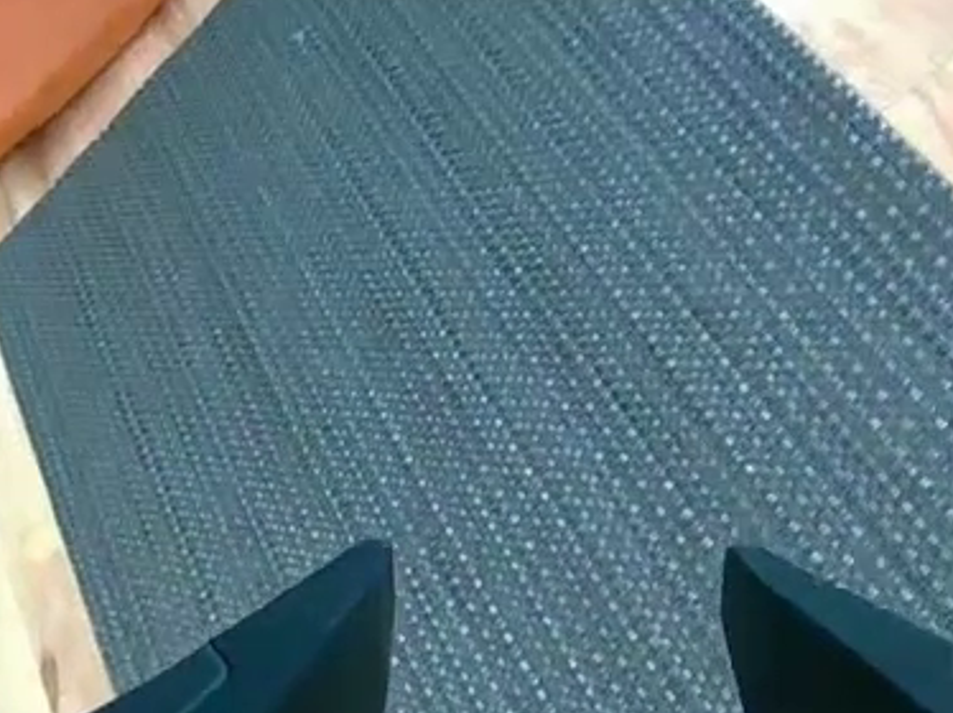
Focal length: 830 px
### Is the placemat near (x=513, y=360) less than 90 mm from the gripper's fingertips?
(A) Yes
(B) No
(B) No

